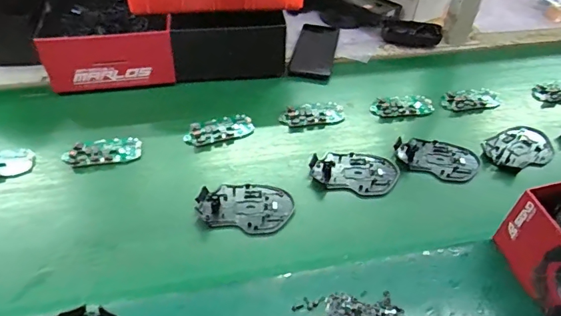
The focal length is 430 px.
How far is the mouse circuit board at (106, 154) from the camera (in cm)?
58.8
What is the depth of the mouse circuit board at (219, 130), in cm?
63.0
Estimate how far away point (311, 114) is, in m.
0.655
